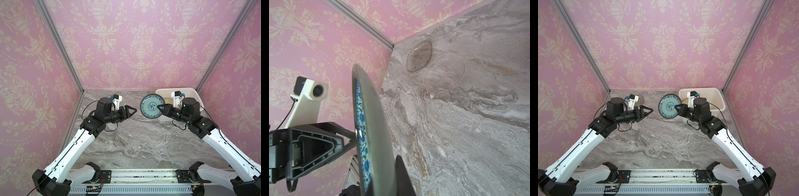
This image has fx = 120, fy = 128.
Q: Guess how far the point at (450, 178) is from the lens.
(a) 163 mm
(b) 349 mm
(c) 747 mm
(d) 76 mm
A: b
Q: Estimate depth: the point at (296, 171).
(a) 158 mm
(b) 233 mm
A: a
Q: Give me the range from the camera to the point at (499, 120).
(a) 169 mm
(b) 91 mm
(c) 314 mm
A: c
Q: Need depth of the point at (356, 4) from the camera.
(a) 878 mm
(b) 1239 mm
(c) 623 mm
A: c
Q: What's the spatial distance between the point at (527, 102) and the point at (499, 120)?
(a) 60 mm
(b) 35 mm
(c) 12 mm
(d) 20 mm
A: a
